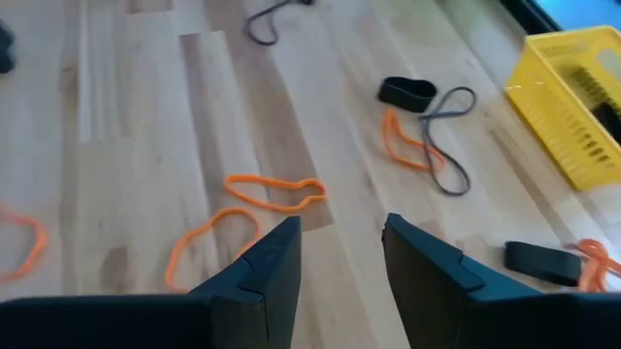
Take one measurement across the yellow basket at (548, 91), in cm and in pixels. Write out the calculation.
Actual size ≈ 13.2 cm
Edge pixels: (563, 32), (563, 170)
Apparent size = 170 − 32 = 138 px
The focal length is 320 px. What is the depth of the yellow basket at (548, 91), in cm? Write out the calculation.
Depth = focal length × actual size ÷ apparent size = 320 × 13.2 ÷ 138 = 30.6 cm
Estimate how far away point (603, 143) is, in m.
0.249
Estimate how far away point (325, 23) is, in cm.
35.1
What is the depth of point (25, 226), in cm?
21.3
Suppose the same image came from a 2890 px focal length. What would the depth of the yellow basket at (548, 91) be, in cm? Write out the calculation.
Depth = focal length × actual size ÷ apparent size = 2890 × 13.2 ÷ 138 = 276.4 cm
